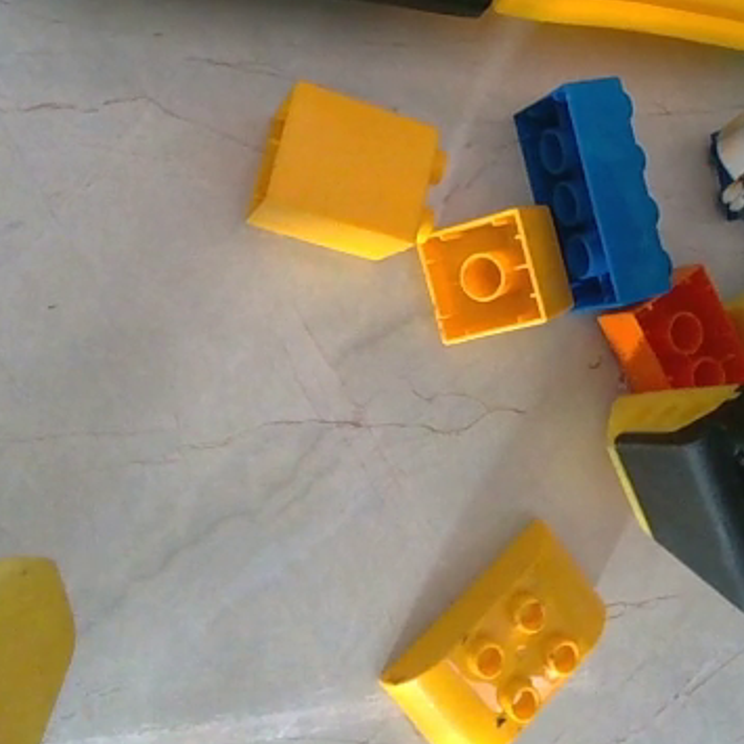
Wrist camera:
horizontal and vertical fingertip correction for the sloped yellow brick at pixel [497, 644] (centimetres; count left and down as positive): [-0.6, +10.7]
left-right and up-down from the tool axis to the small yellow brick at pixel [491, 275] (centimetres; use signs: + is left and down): [-0.5, +2.5]
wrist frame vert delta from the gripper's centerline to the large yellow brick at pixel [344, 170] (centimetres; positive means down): -1.0
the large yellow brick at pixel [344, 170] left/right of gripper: left
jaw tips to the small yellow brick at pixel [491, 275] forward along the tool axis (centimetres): 14.0
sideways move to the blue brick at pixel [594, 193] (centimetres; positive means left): -3.3
